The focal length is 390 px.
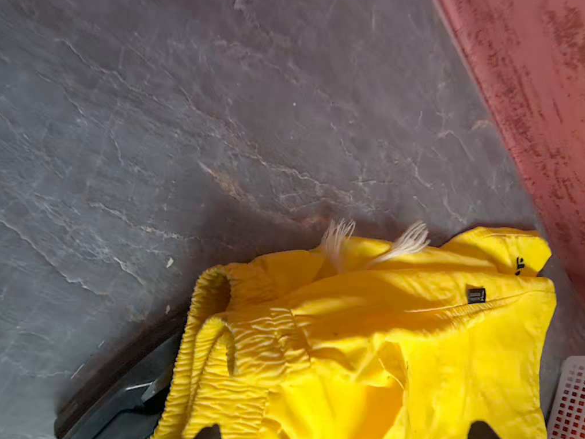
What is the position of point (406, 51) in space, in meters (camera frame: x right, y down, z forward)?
(0.120, -0.162, 0.391)

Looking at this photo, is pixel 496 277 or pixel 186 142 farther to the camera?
pixel 496 277

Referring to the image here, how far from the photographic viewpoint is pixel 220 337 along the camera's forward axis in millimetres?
219

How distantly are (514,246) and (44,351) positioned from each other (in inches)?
19.37

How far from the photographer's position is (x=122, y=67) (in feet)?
0.85

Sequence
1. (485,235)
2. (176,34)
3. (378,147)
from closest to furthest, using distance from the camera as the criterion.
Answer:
1. (176,34)
2. (378,147)
3. (485,235)

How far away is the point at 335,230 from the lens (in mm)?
345

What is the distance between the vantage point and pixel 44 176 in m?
0.24

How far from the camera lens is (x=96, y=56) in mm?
252

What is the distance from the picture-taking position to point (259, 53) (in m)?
0.31

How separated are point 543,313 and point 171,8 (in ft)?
1.78

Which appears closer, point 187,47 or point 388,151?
point 187,47

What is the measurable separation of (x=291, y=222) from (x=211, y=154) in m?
0.08

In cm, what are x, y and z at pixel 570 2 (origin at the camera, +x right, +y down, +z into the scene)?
(27.6, -20.2, 35.2)

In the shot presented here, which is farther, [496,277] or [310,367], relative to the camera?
[496,277]

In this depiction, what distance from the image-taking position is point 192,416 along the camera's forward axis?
223 millimetres

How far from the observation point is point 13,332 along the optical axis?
0.770ft

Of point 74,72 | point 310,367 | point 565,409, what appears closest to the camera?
point 310,367

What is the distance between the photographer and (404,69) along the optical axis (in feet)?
1.28

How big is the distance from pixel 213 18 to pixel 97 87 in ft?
0.30

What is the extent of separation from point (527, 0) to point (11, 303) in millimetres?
493

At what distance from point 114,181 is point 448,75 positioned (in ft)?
1.17

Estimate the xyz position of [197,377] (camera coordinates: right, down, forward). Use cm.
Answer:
(-5.2, 8.3, 22.7)
